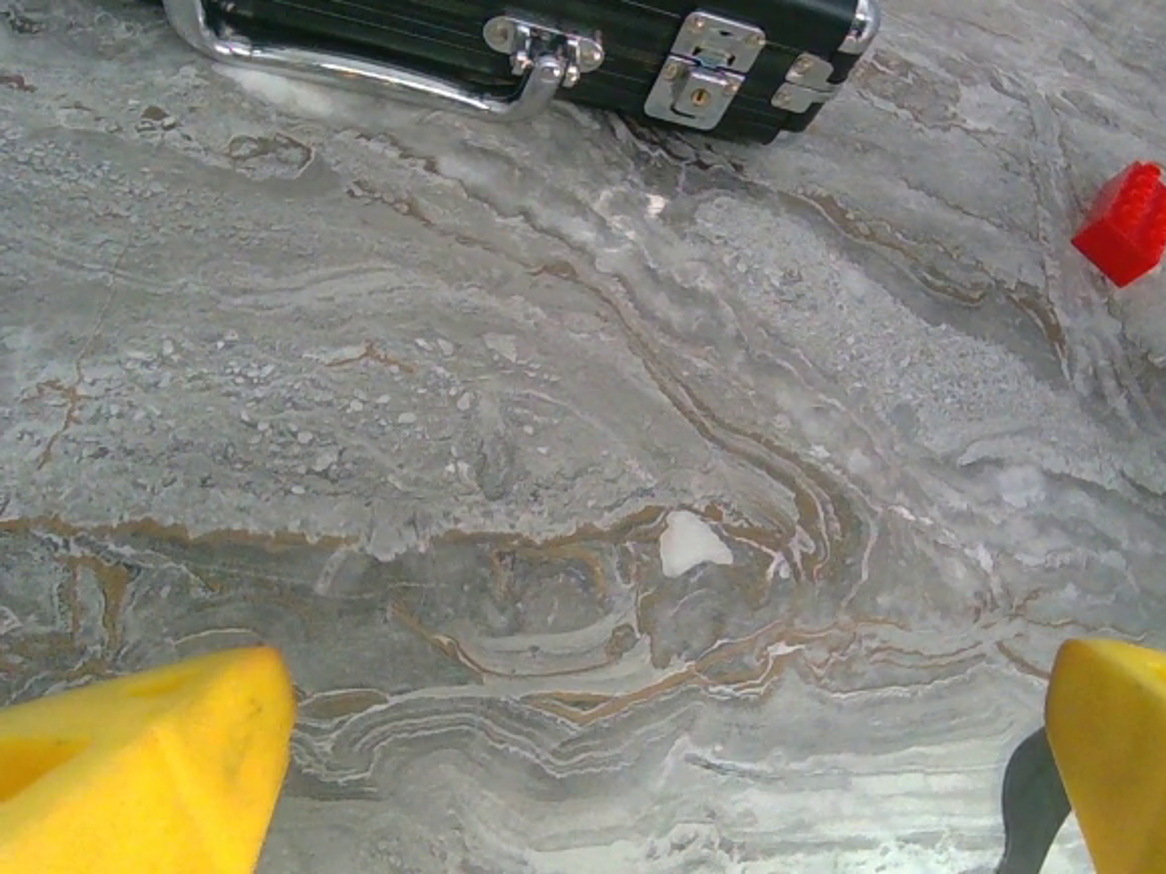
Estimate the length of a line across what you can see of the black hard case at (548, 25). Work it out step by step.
True size ~ 20.5 cm
Endpoints: (170, 25), (879, 25)
Size in the image = 879 - 170 = 709 px
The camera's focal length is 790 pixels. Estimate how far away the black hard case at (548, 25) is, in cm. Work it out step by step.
Depth = focal length * true size / size in the image = 790 * 20.5 / 709 = 22.8 cm
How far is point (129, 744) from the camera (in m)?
0.069
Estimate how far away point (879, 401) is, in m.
0.267
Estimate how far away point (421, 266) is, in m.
0.223
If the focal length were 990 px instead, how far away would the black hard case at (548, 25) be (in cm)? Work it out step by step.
Depth = focal length * true size / size in the image = 990 * 20.5 / 709 = 28.6 cm
